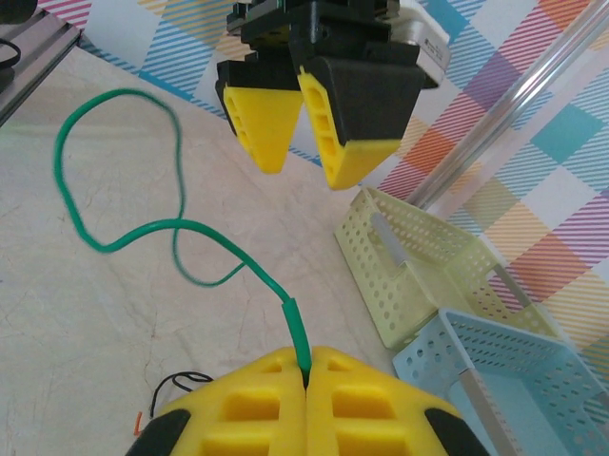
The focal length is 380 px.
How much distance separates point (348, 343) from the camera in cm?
37.7

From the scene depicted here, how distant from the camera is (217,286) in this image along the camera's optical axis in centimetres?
33.1

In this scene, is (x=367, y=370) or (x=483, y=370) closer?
(x=367, y=370)

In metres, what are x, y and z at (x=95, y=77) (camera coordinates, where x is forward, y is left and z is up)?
(0.471, 0.260, 0.194)

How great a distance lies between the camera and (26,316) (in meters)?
0.22

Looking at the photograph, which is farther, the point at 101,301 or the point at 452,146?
the point at 452,146

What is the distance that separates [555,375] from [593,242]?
222 mm

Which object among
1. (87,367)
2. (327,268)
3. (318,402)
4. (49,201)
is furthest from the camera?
(327,268)

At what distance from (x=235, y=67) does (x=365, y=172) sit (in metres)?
0.11

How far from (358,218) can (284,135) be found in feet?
0.81

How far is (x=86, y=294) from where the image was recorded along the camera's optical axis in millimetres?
255

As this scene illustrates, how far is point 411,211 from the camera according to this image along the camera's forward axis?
55.7 cm

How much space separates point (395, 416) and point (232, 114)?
0.730 ft

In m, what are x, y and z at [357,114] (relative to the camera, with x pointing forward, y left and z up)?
(0.163, -0.025, 0.050)

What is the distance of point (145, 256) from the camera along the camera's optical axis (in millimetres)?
309

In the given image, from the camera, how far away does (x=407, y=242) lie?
0.60 metres

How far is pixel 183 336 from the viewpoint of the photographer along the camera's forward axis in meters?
0.27

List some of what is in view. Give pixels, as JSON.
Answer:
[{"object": "green cable", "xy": [295, 328]}]
